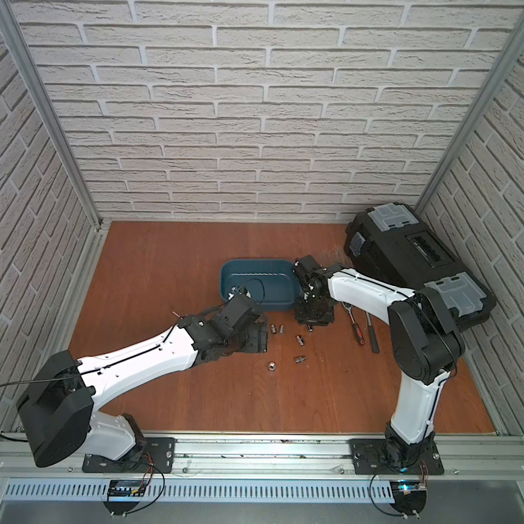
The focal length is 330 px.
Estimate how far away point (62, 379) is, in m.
0.473
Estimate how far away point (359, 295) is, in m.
0.629
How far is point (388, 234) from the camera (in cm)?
97.1
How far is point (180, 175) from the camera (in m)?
1.116
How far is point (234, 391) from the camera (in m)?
0.853
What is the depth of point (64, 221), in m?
1.057
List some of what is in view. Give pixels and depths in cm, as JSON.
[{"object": "teal plastic storage box", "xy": [277, 282], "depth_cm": 107.8}, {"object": "aluminium front rail frame", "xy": [339, 484], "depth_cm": 72.4}, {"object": "black grey toolbox", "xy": [388, 244], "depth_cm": 94.8}]
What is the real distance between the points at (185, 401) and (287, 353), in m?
0.300
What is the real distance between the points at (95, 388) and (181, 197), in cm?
84.8
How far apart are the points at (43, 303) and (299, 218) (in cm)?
89.8
